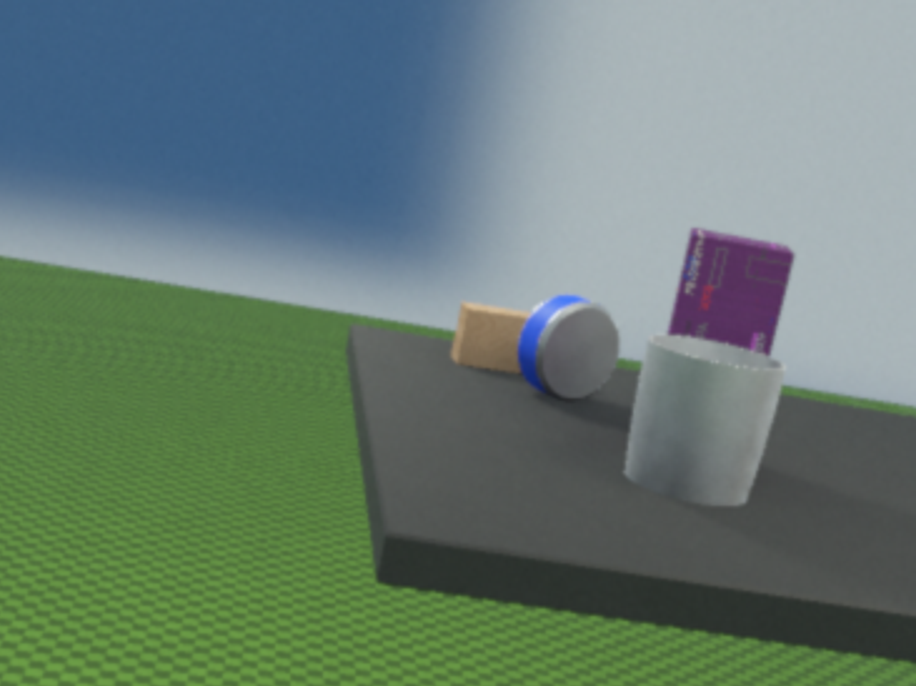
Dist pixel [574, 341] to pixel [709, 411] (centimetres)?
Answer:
24.9
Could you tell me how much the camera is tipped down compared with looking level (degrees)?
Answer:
10
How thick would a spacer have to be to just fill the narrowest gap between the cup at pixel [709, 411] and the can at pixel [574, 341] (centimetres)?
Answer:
15.9
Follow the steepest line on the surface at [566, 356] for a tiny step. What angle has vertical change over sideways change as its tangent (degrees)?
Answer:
90
